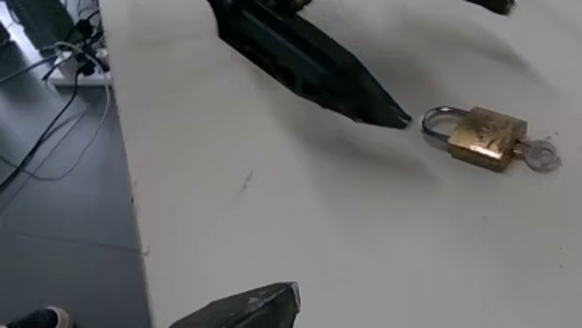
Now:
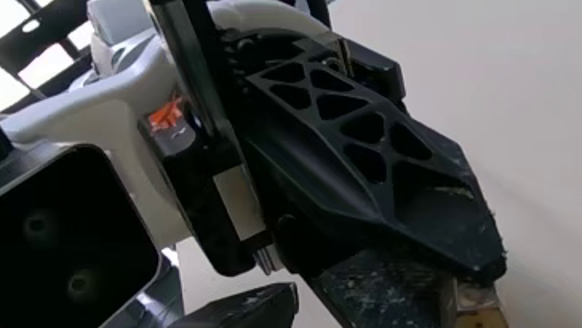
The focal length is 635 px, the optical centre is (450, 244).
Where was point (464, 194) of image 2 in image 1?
moved
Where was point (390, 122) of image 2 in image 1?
moved
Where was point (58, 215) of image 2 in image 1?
out of view
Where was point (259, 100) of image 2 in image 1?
out of view
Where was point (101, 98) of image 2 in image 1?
out of view
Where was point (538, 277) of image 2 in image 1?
[496, 38]
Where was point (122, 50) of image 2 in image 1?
out of view
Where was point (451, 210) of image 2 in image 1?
moved
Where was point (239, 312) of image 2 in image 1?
on the gripper
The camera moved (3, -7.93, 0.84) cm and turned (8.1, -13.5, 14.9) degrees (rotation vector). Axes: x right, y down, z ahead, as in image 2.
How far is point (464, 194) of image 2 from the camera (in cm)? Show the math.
Same point in image 1: it moved, so can't triangulate
Depth by eye ≈ 11.3 cm
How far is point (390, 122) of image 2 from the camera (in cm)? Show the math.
Same point in image 1: it moved, so can't triangulate
Depth by eye ≈ 12.2 cm
